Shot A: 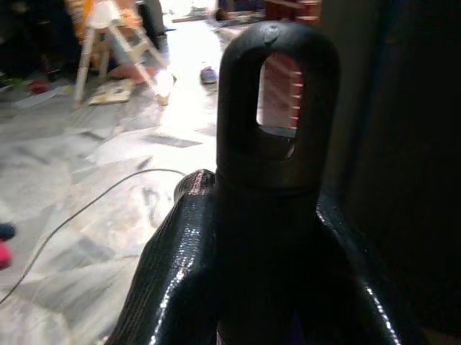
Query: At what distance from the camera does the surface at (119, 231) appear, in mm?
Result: 1136 millimetres
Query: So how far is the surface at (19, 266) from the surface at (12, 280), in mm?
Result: 58 millimetres
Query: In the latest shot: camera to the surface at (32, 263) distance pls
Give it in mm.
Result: 1039 millimetres
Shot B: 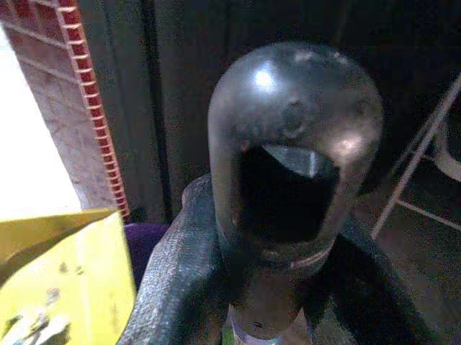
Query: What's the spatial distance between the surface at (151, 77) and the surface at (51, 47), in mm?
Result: 152 millimetres
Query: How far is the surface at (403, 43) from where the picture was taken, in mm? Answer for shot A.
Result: 424 millimetres
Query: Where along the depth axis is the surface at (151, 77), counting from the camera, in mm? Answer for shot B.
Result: 496 millimetres
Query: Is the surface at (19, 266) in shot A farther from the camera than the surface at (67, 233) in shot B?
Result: yep
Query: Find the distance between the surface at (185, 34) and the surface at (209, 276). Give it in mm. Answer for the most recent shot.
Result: 477 millimetres
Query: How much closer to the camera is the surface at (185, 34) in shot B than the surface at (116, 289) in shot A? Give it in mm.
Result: 465 millimetres
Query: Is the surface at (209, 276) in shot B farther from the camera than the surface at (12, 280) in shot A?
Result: nope
